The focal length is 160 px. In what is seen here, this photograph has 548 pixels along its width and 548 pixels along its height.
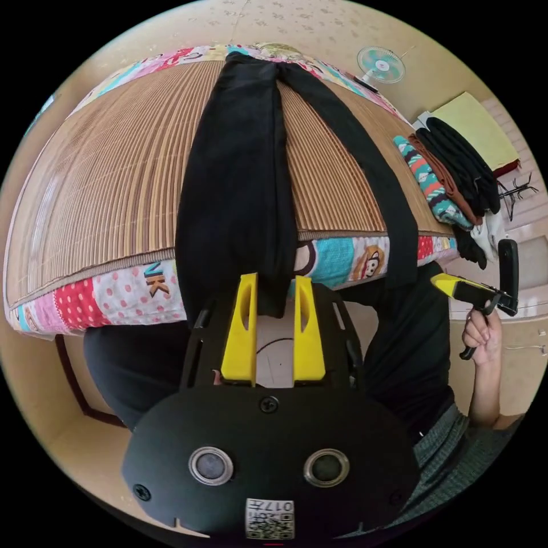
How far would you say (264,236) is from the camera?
0.597 ft

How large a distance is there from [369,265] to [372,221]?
7.6 cm

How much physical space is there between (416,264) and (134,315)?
1.671 ft

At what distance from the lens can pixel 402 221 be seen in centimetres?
25.4

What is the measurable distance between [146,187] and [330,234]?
0.834ft

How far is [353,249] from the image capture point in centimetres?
21.6

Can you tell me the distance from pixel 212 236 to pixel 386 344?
1.430 feet

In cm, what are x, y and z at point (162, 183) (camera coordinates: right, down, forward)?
(-14.7, -12.4, 15.4)

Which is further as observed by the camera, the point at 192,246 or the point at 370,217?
the point at 370,217

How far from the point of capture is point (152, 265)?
0.482ft

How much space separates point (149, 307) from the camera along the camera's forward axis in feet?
0.52

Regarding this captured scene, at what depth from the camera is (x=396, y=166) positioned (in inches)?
12.86

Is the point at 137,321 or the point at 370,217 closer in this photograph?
the point at 137,321

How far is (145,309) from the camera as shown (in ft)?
0.51

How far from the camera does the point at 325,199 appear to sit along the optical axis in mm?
214

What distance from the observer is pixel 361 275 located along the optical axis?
0.820 feet

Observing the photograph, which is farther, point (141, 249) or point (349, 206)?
point (349, 206)

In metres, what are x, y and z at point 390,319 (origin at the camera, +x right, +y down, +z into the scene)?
(0.303, 0.105, 0.360)

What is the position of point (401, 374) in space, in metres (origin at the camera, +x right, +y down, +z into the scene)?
(0.294, 0.222, 0.273)

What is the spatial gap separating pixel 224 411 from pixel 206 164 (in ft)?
0.78

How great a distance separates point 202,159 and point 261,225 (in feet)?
0.40
